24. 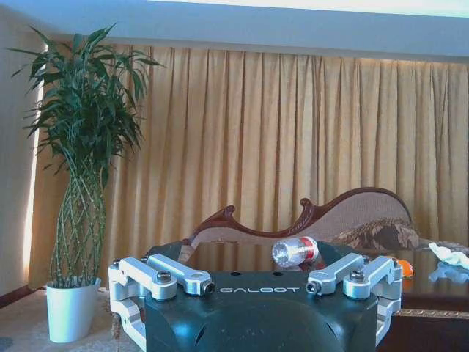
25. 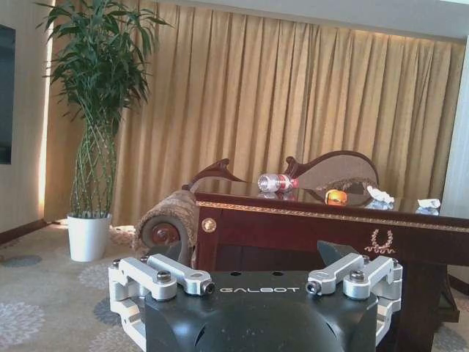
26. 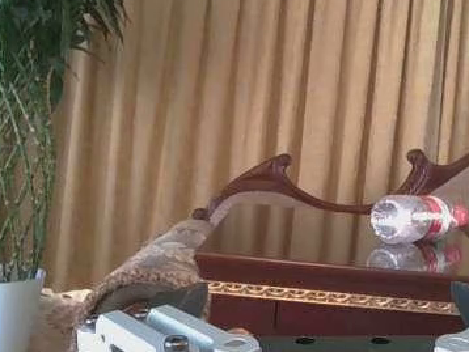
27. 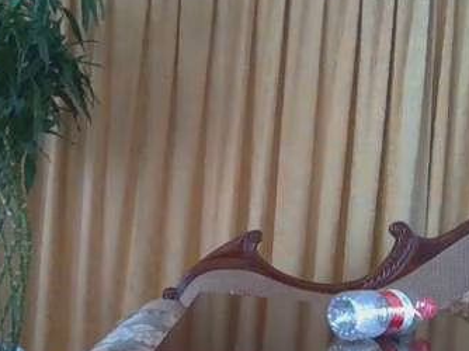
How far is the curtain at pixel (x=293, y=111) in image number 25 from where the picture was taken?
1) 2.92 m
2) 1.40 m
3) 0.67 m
1

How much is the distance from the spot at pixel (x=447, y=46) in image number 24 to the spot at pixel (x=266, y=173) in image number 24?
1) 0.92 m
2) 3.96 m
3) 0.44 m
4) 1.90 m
4

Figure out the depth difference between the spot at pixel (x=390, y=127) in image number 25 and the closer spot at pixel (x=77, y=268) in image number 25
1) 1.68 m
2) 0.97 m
2

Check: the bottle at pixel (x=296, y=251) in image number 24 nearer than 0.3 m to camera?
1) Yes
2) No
2

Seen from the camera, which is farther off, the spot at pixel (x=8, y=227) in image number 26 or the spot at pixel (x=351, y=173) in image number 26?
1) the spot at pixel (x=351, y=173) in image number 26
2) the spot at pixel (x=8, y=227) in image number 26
1

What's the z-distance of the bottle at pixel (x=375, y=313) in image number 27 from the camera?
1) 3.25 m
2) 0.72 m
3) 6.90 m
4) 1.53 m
2

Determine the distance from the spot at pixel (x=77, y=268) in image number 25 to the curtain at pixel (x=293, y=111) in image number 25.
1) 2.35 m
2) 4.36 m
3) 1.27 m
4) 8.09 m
1

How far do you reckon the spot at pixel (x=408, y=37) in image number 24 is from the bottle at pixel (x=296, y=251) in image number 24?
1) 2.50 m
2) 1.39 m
1

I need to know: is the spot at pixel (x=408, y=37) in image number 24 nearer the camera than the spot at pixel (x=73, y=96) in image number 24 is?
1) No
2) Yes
1

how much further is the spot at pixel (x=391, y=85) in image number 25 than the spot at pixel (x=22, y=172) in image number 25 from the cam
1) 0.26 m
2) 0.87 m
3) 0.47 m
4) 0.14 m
3

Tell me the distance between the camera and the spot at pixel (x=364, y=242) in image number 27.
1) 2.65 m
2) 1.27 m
1

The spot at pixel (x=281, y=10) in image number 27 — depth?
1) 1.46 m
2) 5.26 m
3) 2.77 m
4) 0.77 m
3

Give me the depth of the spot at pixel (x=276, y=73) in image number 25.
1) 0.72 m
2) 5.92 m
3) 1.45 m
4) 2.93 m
4

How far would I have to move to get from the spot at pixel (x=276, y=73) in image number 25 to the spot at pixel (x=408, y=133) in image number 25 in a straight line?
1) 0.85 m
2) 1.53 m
2

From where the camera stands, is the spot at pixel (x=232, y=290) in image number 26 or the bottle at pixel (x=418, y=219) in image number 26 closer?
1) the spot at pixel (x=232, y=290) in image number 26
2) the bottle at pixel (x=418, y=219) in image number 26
1

